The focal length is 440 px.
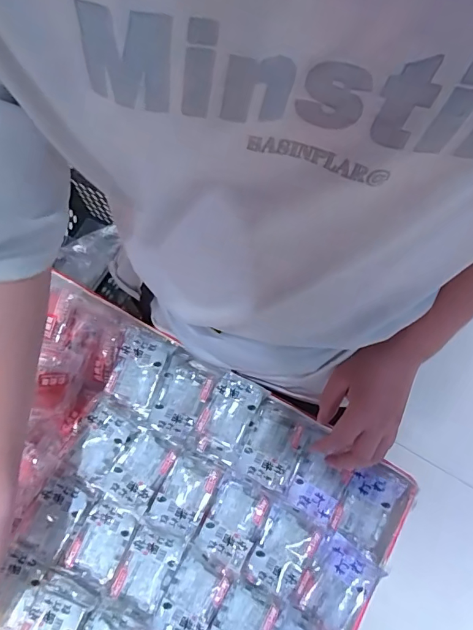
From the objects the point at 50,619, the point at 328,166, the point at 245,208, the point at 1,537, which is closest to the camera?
the point at 328,166

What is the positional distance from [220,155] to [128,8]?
82mm

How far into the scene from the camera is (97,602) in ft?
1.619

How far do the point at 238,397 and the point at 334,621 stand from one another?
0.924 feet

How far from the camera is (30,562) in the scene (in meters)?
0.511

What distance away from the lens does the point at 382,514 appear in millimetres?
534

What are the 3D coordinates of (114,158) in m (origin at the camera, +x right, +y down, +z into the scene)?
(-0.079, -0.101, 0.295)

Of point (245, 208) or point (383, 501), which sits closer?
point (245, 208)

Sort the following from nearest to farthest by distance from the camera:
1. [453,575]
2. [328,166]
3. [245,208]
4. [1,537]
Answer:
[328,166] < [245,208] < [1,537] < [453,575]

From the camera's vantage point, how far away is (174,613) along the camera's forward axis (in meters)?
0.496

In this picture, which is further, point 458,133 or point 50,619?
point 50,619

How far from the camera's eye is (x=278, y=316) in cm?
35.2

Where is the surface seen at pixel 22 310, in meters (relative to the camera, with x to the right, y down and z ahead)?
(-0.185, -0.003, 0.387)

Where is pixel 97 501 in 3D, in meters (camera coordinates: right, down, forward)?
(-0.173, 0.232, 0.539)

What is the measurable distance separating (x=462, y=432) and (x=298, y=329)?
1915mm

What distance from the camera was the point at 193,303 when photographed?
0.397m

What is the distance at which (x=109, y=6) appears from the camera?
0.636 ft

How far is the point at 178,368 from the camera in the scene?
58.4 cm

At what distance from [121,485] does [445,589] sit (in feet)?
5.424

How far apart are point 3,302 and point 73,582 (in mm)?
351

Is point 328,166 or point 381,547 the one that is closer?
point 328,166

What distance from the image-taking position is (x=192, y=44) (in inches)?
7.91

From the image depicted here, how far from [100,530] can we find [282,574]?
22.6 cm
